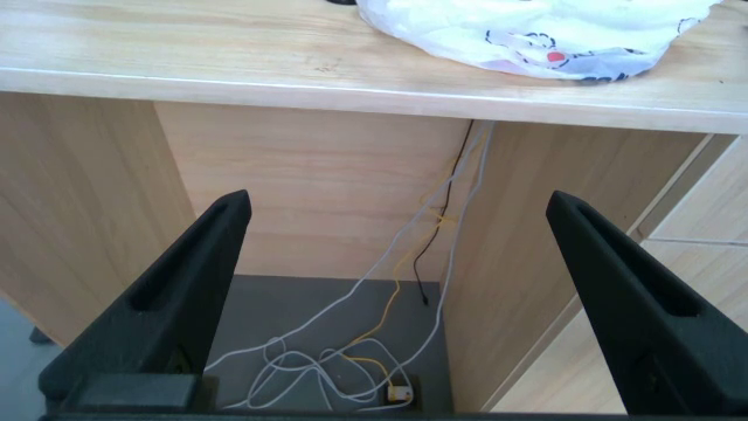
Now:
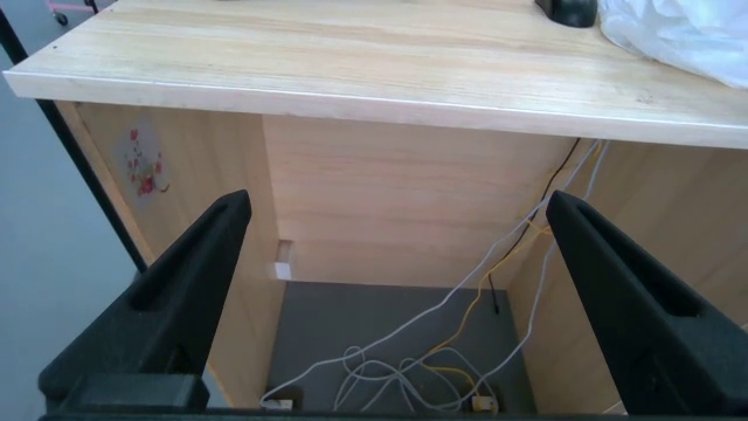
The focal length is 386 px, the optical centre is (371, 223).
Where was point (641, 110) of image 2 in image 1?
[307, 77]
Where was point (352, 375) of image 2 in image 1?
[270, 366]
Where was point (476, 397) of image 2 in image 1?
[390, 386]
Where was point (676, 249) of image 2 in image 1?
[532, 233]
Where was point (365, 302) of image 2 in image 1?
[292, 293]
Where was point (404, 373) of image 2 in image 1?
[322, 364]
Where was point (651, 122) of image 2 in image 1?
[307, 88]
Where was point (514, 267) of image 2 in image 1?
[439, 258]
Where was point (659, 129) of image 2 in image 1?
[317, 95]
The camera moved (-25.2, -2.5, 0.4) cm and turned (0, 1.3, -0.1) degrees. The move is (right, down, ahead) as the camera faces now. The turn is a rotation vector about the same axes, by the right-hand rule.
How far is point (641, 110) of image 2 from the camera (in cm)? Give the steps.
In image 1: (307, 77)
Lens distortion: small
Corrected for the turn = (307, 77) rotated by (0, -1.3, 0.1) degrees = (298, 76)
Disparity in x = 298 − 641 = -343 px
Pixels from centre = 298 − 371 = -73 px
Depth = (focal length × move right − pixels from centre × move ahead) ÷ disparity = (386 × (-25.2) − (-73) × 0.4) ÷ (-343) = (-9727.2 − (-29.2)) ÷ (-343) = -9698 ÷ (-343) = 28.3 cm
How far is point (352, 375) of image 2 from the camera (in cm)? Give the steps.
In image 1: (270, 366)
Lens distortion: small
Corrected for the turn = (270, 366) rotated by (0, -1.3, 0.1) degrees = (260, 367)
Disparity in x = 260 − 352 = -92 px
Pixels from centre = 260 − 371 = -111 px
Depth = (focal length × move right − pixels from centre × move ahead) ÷ disparity = (386 × (-25.2) − (-111) × 0.4) ÷ (-92) = (-9727.2 − (-44.4)) ÷ (-92) = -9682.8 ÷ (-92) = 105.2 cm
